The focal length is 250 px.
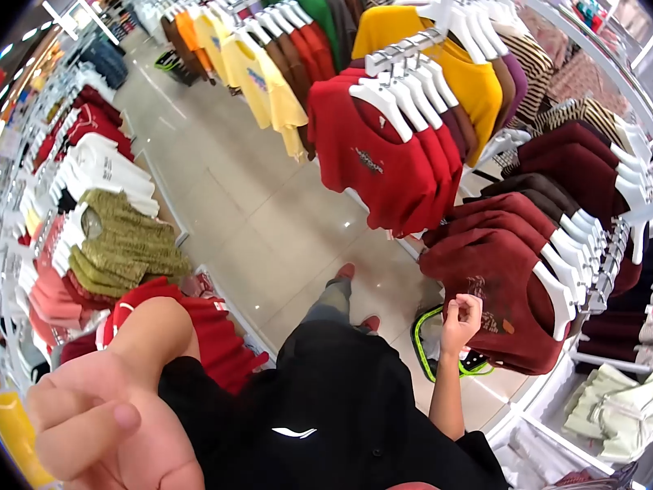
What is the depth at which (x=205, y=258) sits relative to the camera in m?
1.703

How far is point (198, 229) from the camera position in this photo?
1803 mm

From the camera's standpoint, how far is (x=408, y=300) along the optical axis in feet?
4.730

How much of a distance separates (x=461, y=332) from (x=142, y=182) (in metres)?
1.611

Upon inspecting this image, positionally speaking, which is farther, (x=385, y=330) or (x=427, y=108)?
(x=385, y=330)

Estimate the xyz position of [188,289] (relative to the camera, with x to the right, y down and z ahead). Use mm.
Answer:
(-897, 281, 1447)

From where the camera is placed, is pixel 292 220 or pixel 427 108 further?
pixel 292 220

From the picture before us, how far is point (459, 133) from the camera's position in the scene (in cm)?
47.9

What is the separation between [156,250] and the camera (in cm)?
95.1

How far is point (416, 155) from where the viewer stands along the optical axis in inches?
18.51

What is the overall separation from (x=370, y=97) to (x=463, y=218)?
40.4cm

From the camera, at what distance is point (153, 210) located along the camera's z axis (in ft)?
3.762

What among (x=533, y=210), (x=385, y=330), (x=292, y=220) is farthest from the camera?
(x=292, y=220)

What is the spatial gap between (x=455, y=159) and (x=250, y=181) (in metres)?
1.450

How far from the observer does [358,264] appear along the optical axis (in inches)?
62.29

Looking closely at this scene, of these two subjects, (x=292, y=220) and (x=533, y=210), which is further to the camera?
(x=292, y=220)

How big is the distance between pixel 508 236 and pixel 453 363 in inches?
11.35

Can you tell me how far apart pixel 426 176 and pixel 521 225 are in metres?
0.233

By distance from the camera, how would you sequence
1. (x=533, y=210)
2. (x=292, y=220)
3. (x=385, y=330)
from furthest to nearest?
1. (x=292, y=220)
2. (x=385, y=330)
3. (x=533, y=210)

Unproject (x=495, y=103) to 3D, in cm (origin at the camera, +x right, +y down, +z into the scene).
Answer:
(35.2, -30.2, 38.3)

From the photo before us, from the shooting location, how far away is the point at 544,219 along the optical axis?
0.381m

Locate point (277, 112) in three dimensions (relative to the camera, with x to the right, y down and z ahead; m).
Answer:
(-0.167, -0.438, 0.747)

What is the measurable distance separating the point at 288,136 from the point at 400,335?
46.43 inches
